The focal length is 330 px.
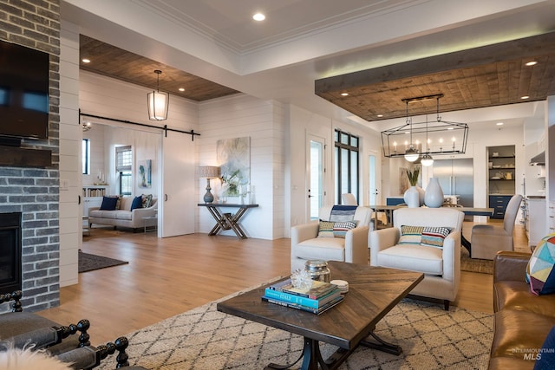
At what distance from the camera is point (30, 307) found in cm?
290

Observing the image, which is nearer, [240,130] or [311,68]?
[311,68]

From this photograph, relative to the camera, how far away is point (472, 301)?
316 centimetres

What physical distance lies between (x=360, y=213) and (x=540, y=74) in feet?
9.72

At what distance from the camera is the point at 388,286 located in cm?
212

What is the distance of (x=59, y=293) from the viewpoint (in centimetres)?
314

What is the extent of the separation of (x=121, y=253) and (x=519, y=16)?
630cm

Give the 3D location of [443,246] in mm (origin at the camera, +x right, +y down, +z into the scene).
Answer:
(1483, 550, 2992)

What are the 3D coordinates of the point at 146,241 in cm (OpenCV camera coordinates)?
(-265, 114, 680)

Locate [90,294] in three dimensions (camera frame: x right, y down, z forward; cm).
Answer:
(-192, 112, 345)

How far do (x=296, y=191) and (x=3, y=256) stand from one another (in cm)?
530

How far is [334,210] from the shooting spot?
4.31 m

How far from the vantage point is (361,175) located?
34.5 ft

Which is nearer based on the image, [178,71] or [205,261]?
[205,261]

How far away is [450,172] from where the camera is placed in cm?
1116

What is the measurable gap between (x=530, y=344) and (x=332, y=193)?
729 cm

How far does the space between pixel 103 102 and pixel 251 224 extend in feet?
12.0

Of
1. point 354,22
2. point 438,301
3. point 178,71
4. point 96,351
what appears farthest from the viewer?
point 178,71

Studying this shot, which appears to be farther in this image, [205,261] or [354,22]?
[205,261]

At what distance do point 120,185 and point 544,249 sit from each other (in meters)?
10.6

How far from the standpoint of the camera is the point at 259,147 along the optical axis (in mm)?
7020

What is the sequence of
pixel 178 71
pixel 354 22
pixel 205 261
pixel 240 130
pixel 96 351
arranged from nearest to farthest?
pixel 96 351
pixel 354 22
pixel 205 261
pixel 178 71
pixel 240 130

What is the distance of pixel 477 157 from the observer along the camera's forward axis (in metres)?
10.5
